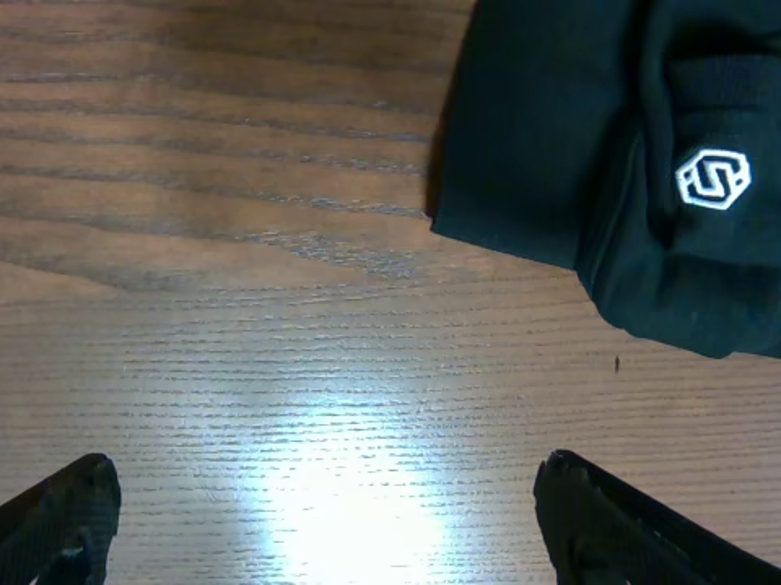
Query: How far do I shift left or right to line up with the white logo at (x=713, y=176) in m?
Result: Right 0.110 m
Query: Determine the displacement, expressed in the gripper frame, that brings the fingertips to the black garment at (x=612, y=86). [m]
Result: Right 0.094 m, then up 0.057 m, then forward 0.115 m
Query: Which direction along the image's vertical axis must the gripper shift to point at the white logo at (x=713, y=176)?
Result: Up
